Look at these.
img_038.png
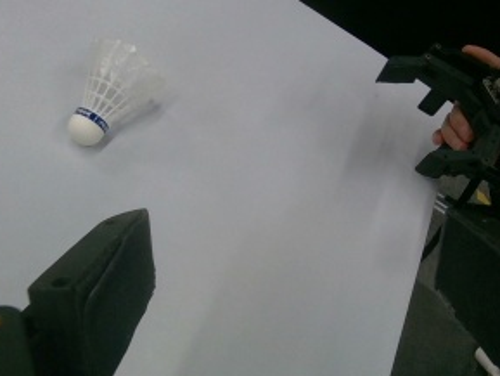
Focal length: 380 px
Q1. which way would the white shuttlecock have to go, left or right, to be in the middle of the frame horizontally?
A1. right

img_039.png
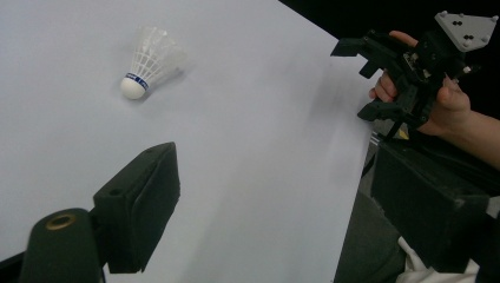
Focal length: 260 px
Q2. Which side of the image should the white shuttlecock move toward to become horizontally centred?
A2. right

